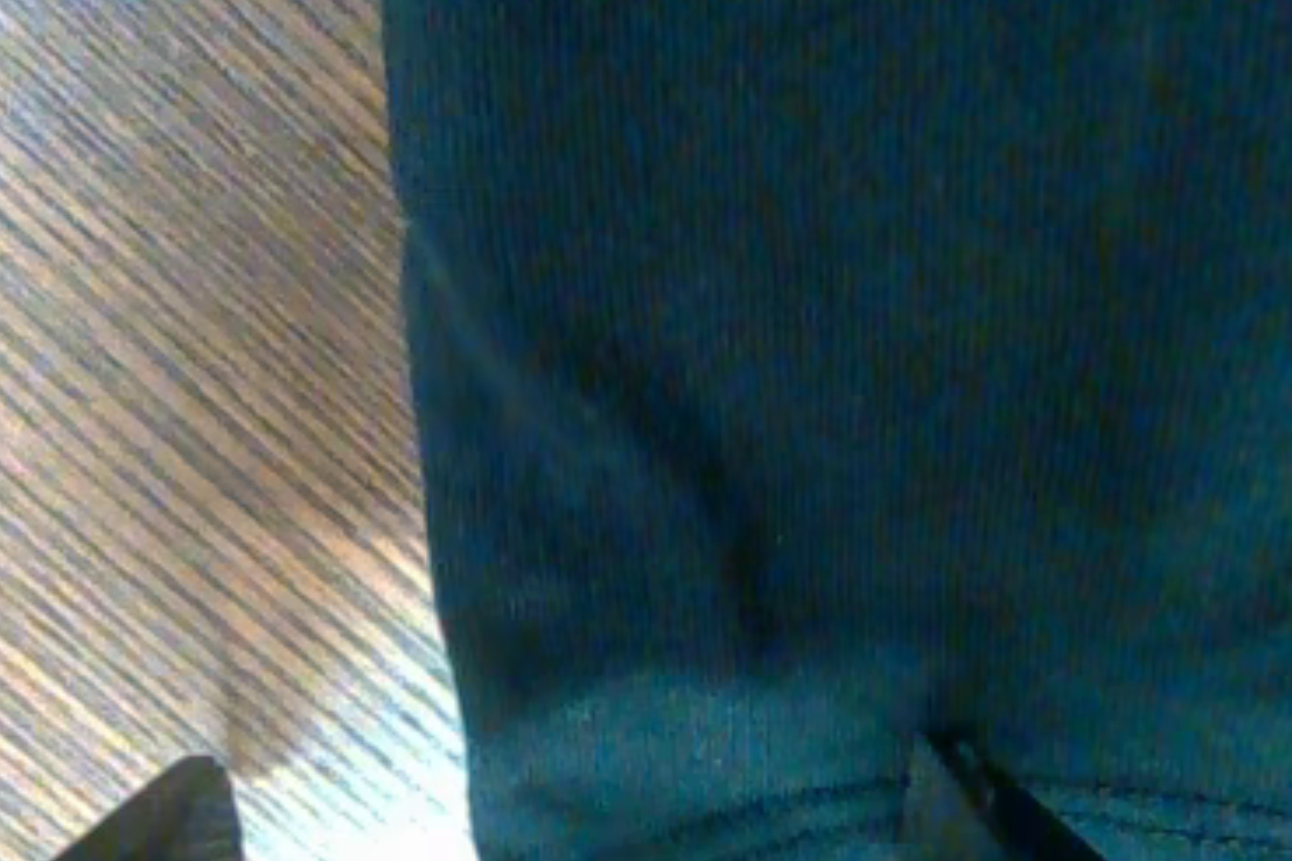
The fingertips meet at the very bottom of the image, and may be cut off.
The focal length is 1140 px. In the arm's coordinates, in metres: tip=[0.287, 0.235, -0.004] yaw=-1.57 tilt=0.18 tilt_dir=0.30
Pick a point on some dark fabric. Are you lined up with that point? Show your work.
Dark fabric: at (1024, 152)
Going straight down, the gripper lands at: (528, 804)
Offset right in the picture ≈ 0.035 m
Offset up in the picture ≈ 0.055 m
Picture right, in the arm's axes = (cos(yaw), sin(yaw)) = (cos(-1.57), sin(-1.57)) = (0.001, -1.000)
Picture up, in the arm's axes = (-sin(yaw), cos(yaw)) = (1.000, 0.001)
Move = offset right · picture right + offset up · picture up = 0.035 · (0.001, -1.000) + 0.055 · (1.000, 0.001) = (0.055, -0.035) m
New position = tip + move = (0.287, 0.235) + (0.055, -0.035) = (0.342, 0.200) m
Distance to move = √(0.055² + (-0.035)²) = 0.065 m
Lined up (within 0.02 m)? 0.065 ≥ 0.02, so no
